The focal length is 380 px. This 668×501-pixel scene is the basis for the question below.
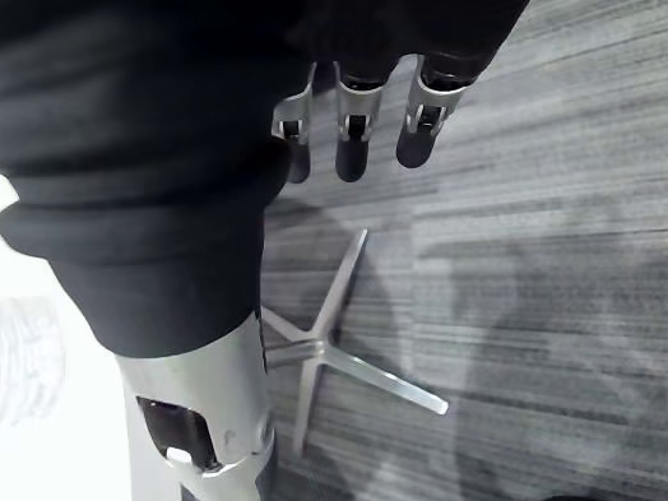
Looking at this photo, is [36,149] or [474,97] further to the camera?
[474,97]

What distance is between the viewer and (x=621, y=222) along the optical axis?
0.539 metres

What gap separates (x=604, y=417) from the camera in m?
0.527

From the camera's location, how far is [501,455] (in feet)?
1.919

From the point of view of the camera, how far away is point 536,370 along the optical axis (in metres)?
0.573

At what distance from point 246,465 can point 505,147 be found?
2.114 feet

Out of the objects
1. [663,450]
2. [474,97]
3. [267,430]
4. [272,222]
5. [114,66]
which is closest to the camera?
[114,66]

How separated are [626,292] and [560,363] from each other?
12.3cm

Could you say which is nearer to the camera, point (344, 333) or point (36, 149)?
point (36, 149)

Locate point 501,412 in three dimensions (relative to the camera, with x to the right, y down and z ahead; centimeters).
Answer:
(24.6, 23.8, 59.0)

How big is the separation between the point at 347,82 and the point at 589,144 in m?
0.563

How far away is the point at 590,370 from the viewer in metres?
0.540

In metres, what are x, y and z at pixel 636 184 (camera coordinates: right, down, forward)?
(0.387, -0.085, 0.535)

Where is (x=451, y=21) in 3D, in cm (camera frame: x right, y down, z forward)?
(2.1, -4.0, 7.1)

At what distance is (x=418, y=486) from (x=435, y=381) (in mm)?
176

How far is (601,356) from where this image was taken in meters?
0.536

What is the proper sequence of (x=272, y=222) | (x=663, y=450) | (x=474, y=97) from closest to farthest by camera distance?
(x=663, y=450), (x=474, y=97), (x=272, y=222)

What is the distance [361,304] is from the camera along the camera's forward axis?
2.378 feet

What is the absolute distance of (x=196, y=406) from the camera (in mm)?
60

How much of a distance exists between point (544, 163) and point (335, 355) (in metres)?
0.439

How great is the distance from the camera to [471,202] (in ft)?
2.092

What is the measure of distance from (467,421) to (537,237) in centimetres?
29.6

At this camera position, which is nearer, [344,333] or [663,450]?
[663,450]
